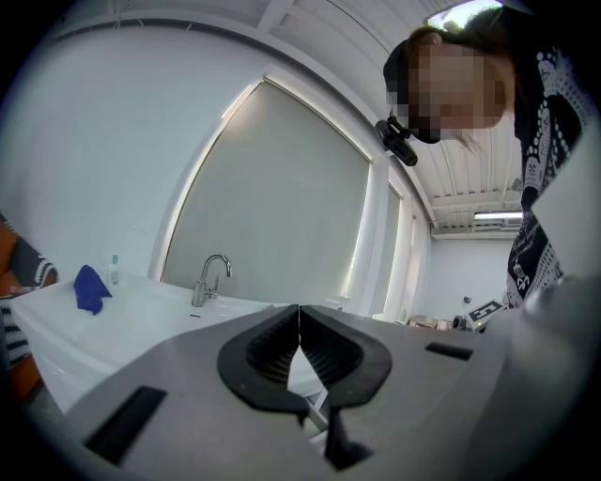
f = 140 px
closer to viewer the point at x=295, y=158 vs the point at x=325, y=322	The point at x=325, y=322
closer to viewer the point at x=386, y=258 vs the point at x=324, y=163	The point at x=324, y=163
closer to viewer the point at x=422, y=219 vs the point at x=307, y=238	The point at x=307, y=238
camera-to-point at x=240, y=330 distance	0.07 m
